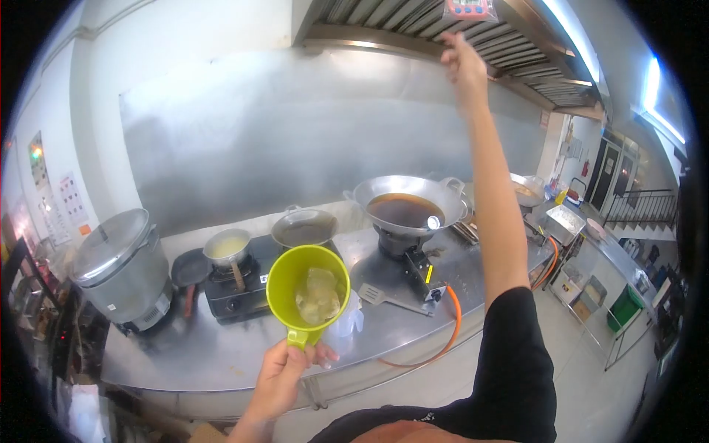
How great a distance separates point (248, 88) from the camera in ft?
2.81

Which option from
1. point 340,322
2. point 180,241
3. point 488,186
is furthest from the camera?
point 180,241

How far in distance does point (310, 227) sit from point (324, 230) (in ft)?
0.21

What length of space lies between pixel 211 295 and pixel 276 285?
73.3cm

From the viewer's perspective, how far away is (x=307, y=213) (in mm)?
1023

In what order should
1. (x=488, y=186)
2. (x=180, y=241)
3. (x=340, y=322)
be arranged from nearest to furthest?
(x=488, y=186)
(x=340, y=322)
(x=180, y=241)

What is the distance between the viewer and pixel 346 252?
1133 mm

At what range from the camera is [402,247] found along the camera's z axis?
1.06m

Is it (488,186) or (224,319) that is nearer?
(488,186)

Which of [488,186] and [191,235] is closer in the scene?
[488,186]

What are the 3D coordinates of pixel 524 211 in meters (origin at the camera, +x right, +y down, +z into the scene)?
(1.258, -0.101, 1.247)

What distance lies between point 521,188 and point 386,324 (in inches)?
56.56

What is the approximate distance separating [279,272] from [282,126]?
3.422 ft

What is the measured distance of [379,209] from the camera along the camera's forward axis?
3.627 ft

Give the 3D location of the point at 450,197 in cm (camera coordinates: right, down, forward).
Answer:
(52.3, -14.0, 106.5)

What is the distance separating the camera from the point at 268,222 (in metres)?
1.34

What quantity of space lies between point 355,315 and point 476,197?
0.51 metres

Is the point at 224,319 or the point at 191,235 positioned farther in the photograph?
the point at 191,235

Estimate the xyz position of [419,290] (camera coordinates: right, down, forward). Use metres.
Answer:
(0.304, 0.276, 0.902)

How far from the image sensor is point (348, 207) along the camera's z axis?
4.939 feet

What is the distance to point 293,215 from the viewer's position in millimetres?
1054

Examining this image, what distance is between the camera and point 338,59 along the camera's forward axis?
3.033 feet

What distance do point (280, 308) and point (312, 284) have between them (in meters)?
0.05
